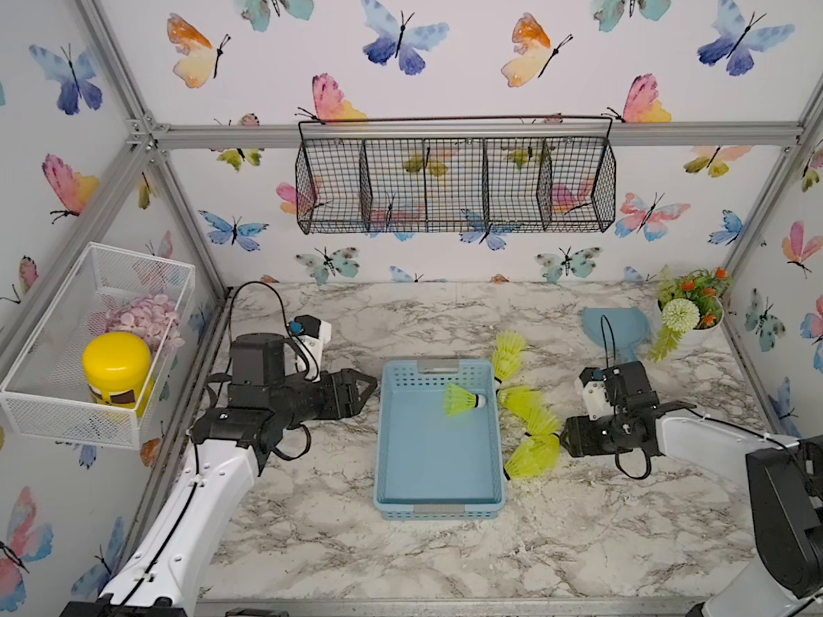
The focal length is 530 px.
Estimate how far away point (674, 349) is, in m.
1.00
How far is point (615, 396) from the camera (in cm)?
79.2
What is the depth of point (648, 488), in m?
0.93
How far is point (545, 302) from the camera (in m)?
1.22
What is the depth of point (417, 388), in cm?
104.1
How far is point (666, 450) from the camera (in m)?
0.68
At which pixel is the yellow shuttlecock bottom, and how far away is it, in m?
(457, 398), 0.997 m
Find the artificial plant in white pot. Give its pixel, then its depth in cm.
(691, 305), 98.8 cm
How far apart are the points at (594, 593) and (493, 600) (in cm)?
15.9
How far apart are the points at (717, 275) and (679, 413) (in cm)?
44.5
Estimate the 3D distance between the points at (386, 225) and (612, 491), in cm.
70.0
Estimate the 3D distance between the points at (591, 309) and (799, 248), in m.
0.41
